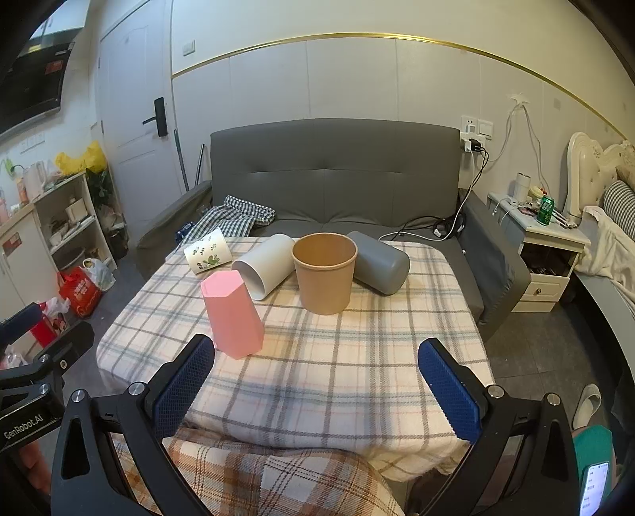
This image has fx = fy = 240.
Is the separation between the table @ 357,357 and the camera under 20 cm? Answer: no
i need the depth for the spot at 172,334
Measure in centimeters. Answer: Roughly 30.4 cm.
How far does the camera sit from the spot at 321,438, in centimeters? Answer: Close to 19.3 cm.
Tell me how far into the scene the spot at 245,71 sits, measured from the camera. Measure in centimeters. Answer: Depth: 85.4 cm.
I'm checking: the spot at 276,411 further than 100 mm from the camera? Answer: yes
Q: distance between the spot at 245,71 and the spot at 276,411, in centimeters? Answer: They're about 129.2 cm apart.
